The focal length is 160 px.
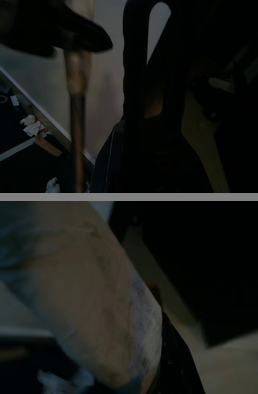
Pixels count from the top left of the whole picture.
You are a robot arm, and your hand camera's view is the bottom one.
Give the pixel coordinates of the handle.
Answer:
(100, 321)

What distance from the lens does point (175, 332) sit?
0.084 meters

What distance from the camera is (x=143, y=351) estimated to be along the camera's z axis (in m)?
0.062
